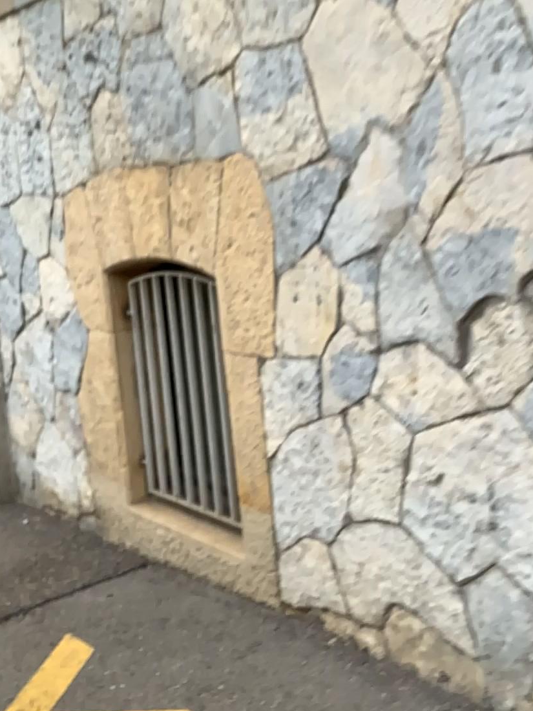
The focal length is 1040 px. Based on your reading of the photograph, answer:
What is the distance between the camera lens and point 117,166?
4.04 metres

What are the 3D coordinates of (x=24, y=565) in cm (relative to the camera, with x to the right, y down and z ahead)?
(-99, 85, 437)

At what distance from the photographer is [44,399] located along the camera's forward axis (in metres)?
4.90

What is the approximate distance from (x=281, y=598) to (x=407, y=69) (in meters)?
1.83

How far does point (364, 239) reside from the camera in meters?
2.88

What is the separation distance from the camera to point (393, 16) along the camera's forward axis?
2593 mm

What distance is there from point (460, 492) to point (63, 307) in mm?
2443

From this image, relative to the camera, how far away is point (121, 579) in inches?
162

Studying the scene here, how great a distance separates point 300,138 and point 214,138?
0.48 metres

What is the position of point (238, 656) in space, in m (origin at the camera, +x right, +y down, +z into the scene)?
(-0.09, 0.91, 3.26)

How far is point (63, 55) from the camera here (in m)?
4.23

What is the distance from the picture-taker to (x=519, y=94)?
2326 mm

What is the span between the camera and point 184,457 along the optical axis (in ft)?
13.6

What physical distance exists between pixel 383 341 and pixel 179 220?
111 centimetres

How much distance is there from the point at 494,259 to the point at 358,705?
126 centimetres

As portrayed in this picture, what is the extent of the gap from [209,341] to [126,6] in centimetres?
127

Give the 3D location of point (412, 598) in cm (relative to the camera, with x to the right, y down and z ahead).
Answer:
(41, 68, 299)

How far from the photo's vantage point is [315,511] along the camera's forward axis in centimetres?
332
